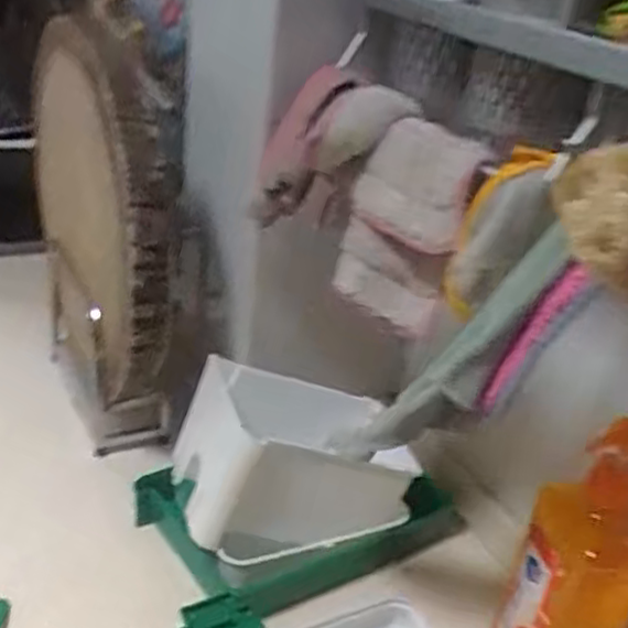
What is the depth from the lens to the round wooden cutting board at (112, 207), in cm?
78.2
